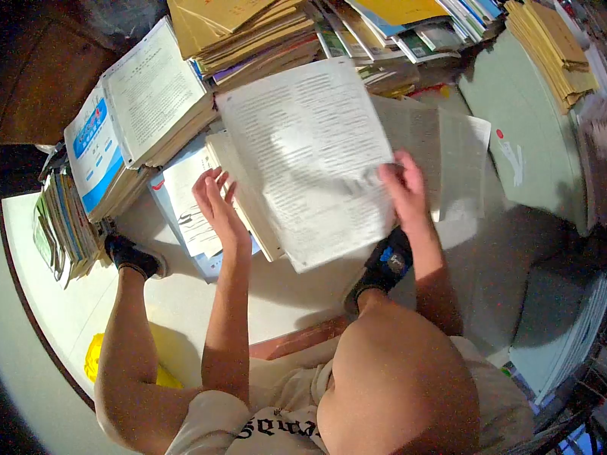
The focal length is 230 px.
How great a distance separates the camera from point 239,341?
0.35 m

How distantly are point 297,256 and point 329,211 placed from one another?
0.284 feet

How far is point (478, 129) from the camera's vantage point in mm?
487

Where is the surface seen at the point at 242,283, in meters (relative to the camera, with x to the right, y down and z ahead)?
(-0.103, 0.095, 0.378)

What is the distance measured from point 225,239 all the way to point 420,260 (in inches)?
12.90

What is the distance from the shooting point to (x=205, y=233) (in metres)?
0.49

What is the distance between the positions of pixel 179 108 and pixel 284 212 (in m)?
0.27

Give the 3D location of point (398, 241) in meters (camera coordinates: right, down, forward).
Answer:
(0.226, 0.035, 0.525)

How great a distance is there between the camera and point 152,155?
15.53 inches

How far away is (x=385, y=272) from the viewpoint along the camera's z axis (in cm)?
50.5

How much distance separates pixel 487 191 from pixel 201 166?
78.0 cm

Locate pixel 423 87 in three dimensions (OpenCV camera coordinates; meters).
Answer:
(0.312, -0.377, 0.474)

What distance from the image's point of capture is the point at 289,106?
30.3cm

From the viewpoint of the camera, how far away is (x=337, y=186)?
335 millimetres

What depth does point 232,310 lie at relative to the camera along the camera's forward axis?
356mm

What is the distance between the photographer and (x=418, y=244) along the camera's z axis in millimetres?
354
